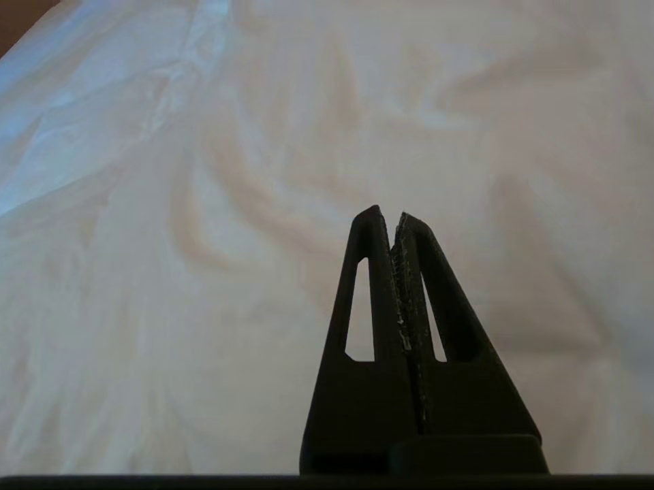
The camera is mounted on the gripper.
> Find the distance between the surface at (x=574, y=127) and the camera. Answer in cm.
22.1 cm
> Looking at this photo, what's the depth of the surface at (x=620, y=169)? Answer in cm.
20.4 cm
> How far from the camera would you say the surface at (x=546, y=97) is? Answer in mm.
236 mm
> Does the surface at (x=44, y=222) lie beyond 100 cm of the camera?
Nope
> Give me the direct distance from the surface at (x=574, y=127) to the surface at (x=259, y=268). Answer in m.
0.210 m
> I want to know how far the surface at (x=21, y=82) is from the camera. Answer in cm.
110.3 cm
